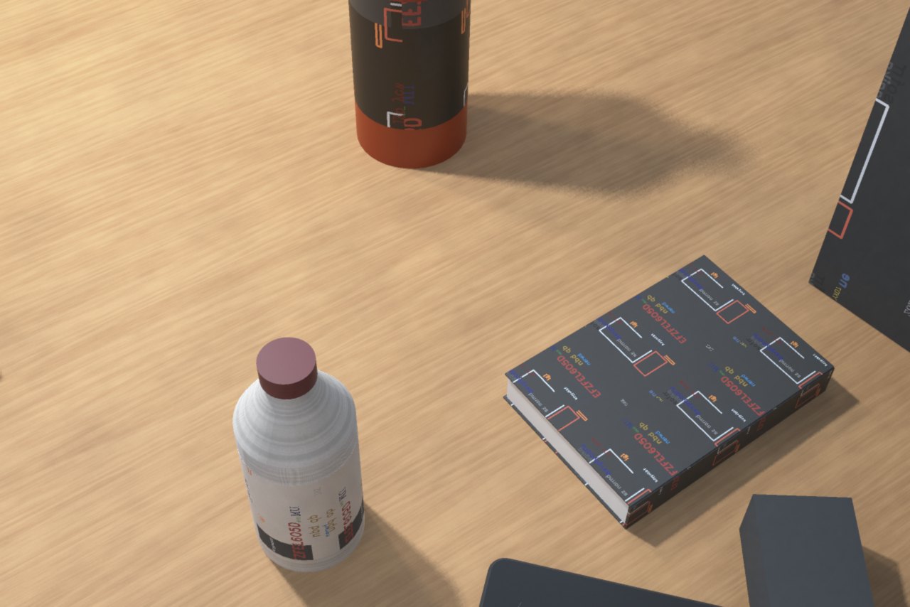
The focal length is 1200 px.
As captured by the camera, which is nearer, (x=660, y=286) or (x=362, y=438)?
(x=362, y=438)

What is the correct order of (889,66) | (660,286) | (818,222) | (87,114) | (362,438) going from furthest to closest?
(87,114), (818,222), (660,286), (362,438), (889,66)

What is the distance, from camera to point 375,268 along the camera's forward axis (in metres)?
0.865

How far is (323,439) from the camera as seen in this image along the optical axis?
62.3cm

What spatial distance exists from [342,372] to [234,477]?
10.4 cm

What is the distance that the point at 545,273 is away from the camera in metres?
0.864

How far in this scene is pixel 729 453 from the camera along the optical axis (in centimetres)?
76.0

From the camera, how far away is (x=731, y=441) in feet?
2.450

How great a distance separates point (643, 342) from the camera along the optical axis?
0.791 meters

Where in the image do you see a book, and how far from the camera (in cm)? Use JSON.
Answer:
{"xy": [665, 388], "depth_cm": 76.7}

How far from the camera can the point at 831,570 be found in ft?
2.200

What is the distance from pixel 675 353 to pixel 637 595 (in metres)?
0.169

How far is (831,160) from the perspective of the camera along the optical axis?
946mm

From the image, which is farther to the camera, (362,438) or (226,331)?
(226,331)

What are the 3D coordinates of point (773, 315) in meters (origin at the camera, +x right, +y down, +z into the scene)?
(0.215, 0.008, 0.808)

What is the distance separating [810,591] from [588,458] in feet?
0.489

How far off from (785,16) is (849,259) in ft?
1.094

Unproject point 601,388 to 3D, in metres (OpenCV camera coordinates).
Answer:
(0.093, 0.054, 0.767)
